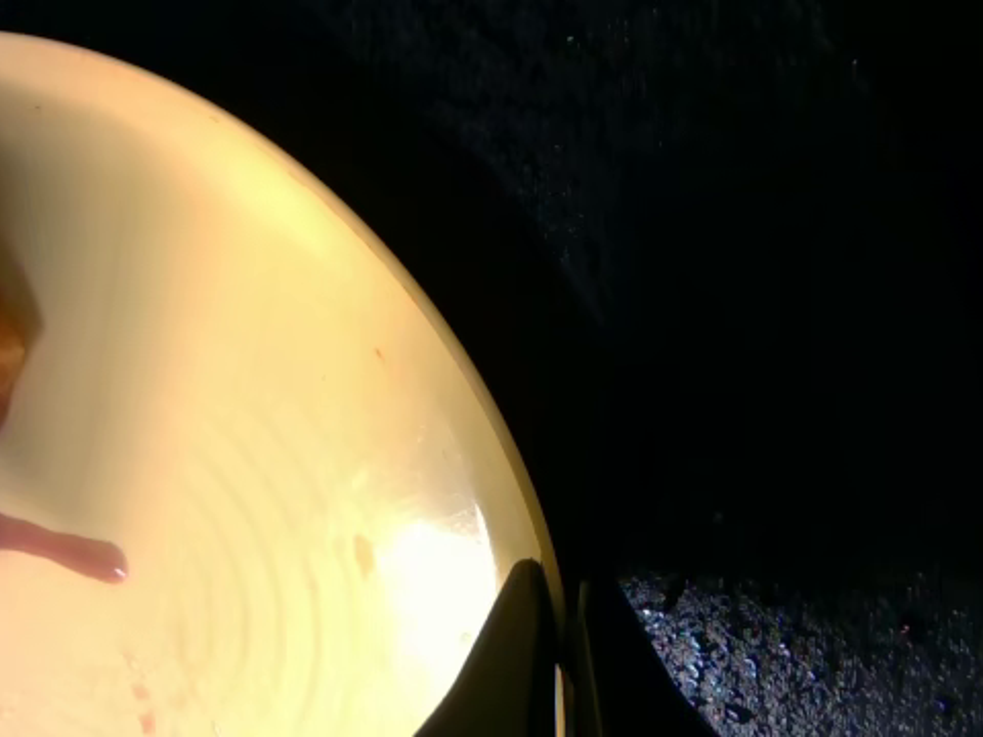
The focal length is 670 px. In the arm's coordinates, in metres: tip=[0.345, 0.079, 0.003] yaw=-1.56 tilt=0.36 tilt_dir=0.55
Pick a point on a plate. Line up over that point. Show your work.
Plate: at (254, 432)
Where the gripper would land: (552, 582)
Offset right in the picture ≈ -0.049 m
Offset up in the picture ≈ 0.022 m
Picture right, in the arm's axes = (cos(yaw), sin(yaw)) = (cos(-1.56), sin(-1.56)) = (0.011, -1.000)
Picture up, in the arm's axes = (-sin(yaw), cos(yaw)) = (1.000, 0.011)
Move = offset right × picture right + offset up × picture up = -0.049 × (0.011, -1.000) + 0.022 × (1.000, 0.011) = (0.021, 0.049) m
Target = tip + move = (0.345, 0.079) + (0.021, 0.049) = (0.366, 0.128) m
Length of the move = √(0.021² + 0.049²) = 0.053 m
Lined up before moving (within 0.02 m)? 0.053 ≥ 0.02, so no
